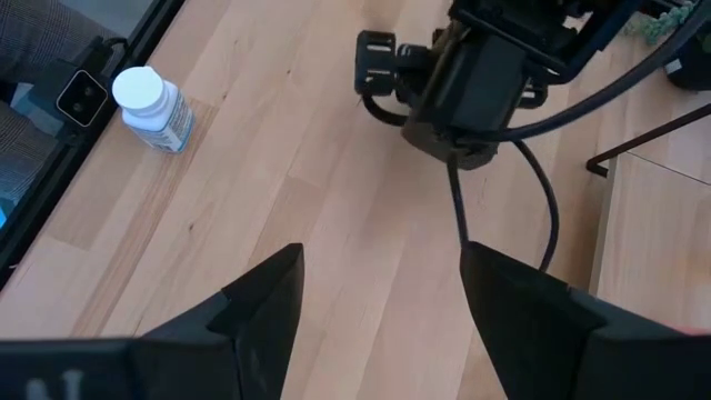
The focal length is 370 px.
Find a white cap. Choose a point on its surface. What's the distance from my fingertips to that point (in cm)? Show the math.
Where the fingertips would meet: pixel (389, 261), depth ≈ 10.9 cm
White cap: pixel (137, 88), depth ≈ 30.0 cm
Forward = object depth - fingertip depth = 30.0 - 10.9 = 19.1 cm
Right of the fingertips ≈ -19.0 cm
Down from the fingertips ≈ -11.1 cm
Total distance = √(forward² + right² + down²) = √(19.1² + (-19.0)² + (-11.1)²) = 29.1 cm
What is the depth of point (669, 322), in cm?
34.7
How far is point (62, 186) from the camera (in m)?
0.353
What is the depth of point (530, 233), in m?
0.400
